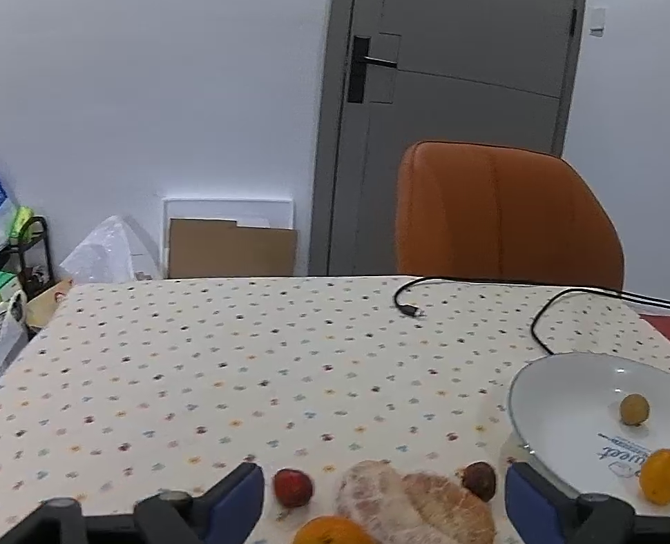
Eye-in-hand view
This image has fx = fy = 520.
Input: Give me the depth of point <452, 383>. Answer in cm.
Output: 40.5 centimetres
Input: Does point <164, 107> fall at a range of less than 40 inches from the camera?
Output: nope
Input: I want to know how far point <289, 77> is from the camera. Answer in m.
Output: 1.618 metres
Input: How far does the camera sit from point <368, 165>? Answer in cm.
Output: 172.4 centimetres
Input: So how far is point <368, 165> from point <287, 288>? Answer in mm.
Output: 1230 millimetres
